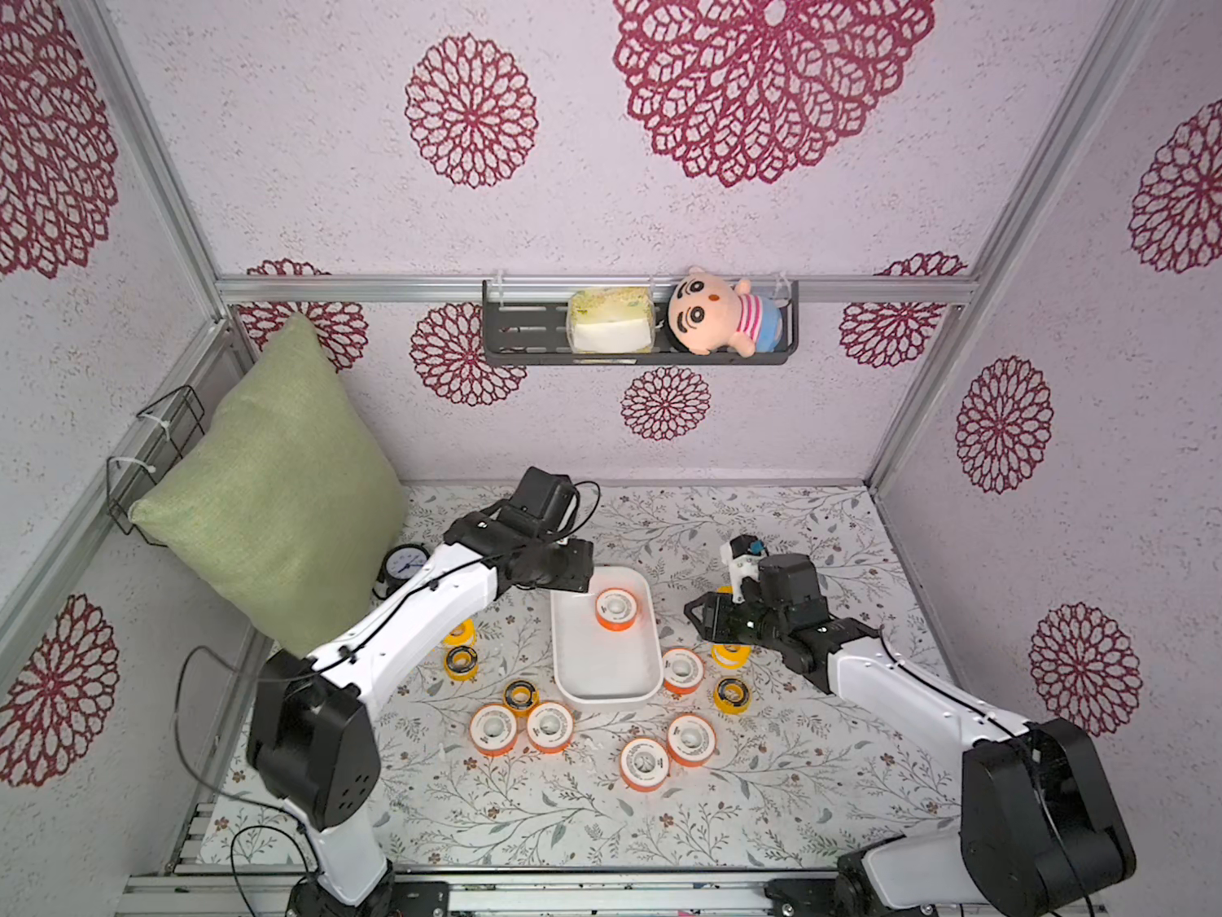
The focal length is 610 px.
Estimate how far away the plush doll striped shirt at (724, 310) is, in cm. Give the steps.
Opposite edges: (667, 308), (782, 313)
Physical span ≈ 17.4 cm
Apparent span = √((782 − 667)² + (313 − 308)²) = 115 px
Distance from the camera = focal length × physical span ÷ apparent span = 610 × 17.4 ÷ 115 = 92.3 cm
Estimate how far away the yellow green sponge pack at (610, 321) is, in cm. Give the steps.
Opposite edges: (565, 321), (654, 321)
Physical span ≈ 13.6 cm
Apparent span = 654 − 565 = 89 px
Distance from the camera = focal length × physical span ÷ apparent span = 610 × 13.6 ÷ 89 = 93.2 cm
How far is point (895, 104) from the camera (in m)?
0.785
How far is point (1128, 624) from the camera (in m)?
0.731
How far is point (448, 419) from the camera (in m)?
1.167
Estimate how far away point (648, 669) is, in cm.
96.8
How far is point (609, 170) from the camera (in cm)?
84.4
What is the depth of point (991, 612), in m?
0.967
